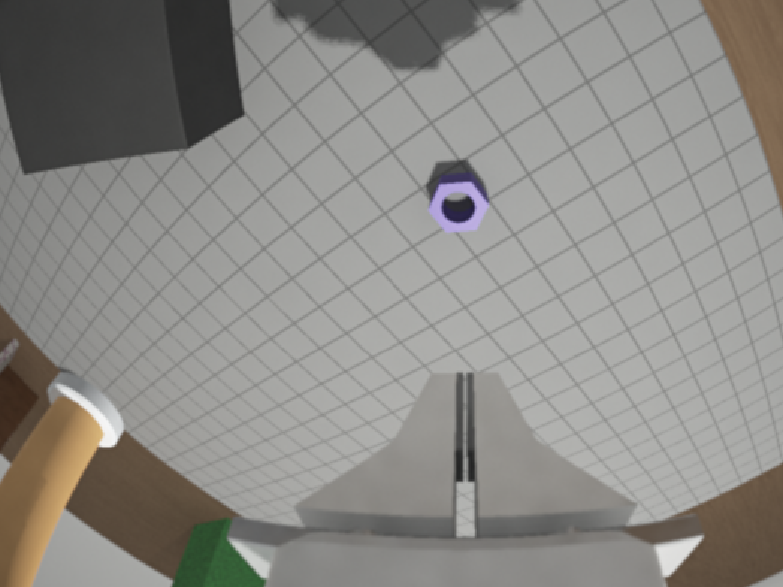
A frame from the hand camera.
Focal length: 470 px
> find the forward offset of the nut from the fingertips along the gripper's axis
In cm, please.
12.6 cm
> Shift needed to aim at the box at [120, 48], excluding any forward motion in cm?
14.2 cm to the left; 9.4 cm up
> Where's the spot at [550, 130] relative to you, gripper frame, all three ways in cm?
4.2 cm to the right; 3.5 cm up; 13.3 cm forward
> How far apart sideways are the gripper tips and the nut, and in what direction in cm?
0.4 cm to the left
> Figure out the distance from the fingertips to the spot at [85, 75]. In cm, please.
20.3 cm
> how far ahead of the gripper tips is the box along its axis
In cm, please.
7.9 cm
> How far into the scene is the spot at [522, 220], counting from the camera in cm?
24.5 cm
